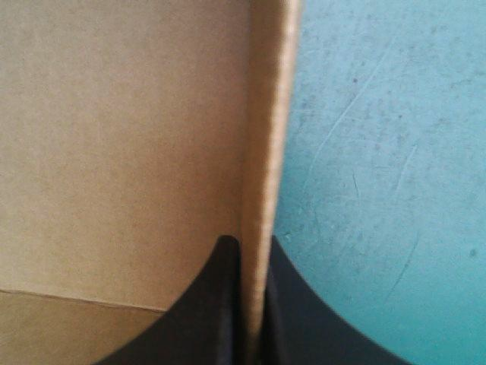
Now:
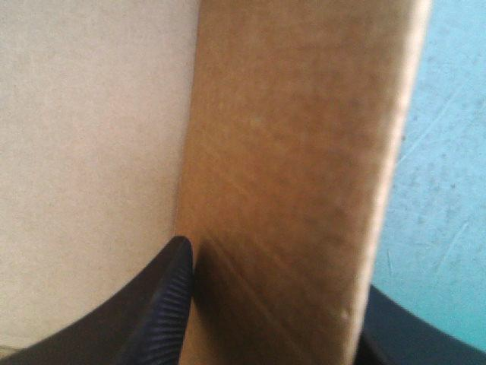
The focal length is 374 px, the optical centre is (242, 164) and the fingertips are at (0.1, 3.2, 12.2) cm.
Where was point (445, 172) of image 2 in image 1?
[392, 106]
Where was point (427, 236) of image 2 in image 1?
[384, 159]
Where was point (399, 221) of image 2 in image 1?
[360, 149]
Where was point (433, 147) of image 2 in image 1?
[380, 86]
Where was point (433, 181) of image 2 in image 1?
[383, 113]
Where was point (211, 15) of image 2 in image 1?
out of view
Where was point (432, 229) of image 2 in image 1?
[387, 153]
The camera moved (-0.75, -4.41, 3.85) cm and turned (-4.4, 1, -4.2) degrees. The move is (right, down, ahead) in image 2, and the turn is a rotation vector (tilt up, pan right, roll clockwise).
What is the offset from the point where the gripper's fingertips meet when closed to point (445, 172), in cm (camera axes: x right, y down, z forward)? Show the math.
Match in image 1: (392, 106)
Lens distortion: small
Without the rotation = (392, 106) rotated by (4.4, -1, 4.2) degrees = (391, 88)
Shift in y = 88 - 172 = -84 px
Pixels from centre = 88 - 164 = -76 px
Depth = (focal length * move down - pixels from centre * move ahead) / shift = (374 * (-4.41) - (-76) * 3.85) / (-84) = (-1649.34 - (-292.6)) / (-84) = -1356.74 / (-84) = 16.2 cm
Right of the camera = (x - centre x) * depth / focal length = (445 - 242) * 16.2 / 374 = 8.8 cm
Down from the camera = (y - centre y) * depth / focal length = (172 - 164) * 16.2 / 374 = 0.3 cm
From the fingertips = (right, down, depth) - fingertips = (8.8, 0.3, 16.2) - (0.1, 3.2, 12.2) = (8.7, -2.9, 4.0) cm
Would the fingertips close on that exact spot? no
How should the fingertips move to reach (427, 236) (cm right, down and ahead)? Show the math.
Match in image 1: (384, 159)
Lens distortion: small
Without the rotation = (384, 159) rotated by (4.4, -1, 4.2) degrees = (378, 141)
Shift in y = 141 - 236 = -95 px
Pixels from centre = 141 - 164 = -23 px
Depth = (focal length * move down - pixels from centre * move ahead) / shift = (374 * (-4.41) - (-23) * 3.85) / (-95) = (-1649.34 - (-88.55)) / (-95) = -1560.79 / (-95) = 16.4 cm
Right of the camera = (x - centre x) * depth / focal length = (427 - 242) * 16.4 / 374 = 8.1 cm
Down from the camera = (y - centre y) * depth / focal length = (236 - 164) * 16.4 / 374 = 3.2 cm
From the fingertips = (right, down, depth) - fingertips = (8.1, 3.2, 16.4) - (0.1, 3.2, 12.2) = (8.0, 0.0, 4.2) cm
Would the fingertips close on that exact spot? no
